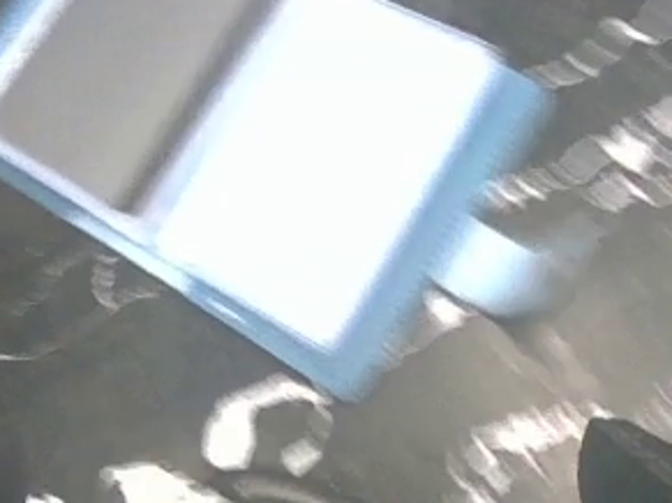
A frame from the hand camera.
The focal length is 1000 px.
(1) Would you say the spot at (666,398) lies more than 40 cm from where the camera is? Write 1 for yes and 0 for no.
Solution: 0
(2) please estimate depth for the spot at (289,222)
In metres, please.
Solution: Approximately 0.278 m
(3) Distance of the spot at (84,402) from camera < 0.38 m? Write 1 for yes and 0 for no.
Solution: 1
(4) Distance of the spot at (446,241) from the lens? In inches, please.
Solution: Approximately 10.8 in
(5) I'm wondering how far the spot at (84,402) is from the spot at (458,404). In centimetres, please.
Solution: Approximately 10.7 cm
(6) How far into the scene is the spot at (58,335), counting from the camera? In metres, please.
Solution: Approximately 0.291 m
